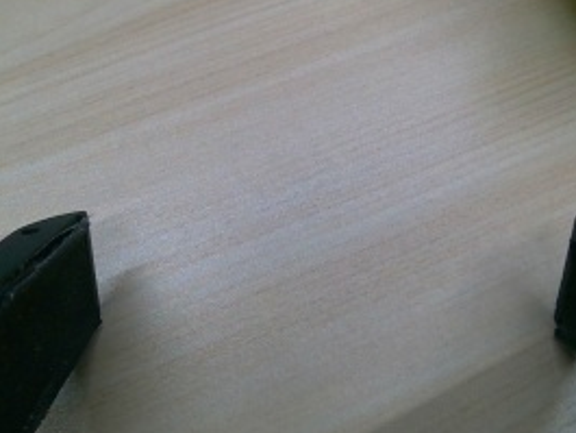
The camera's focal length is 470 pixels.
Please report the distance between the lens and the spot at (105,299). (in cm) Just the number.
10.0
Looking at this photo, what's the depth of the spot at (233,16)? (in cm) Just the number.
13.3
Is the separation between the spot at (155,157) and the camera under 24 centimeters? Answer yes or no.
yes
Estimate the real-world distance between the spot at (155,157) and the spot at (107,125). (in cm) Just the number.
1.6
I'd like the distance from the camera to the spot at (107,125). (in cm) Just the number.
11.7
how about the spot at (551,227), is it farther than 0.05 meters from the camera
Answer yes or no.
yes
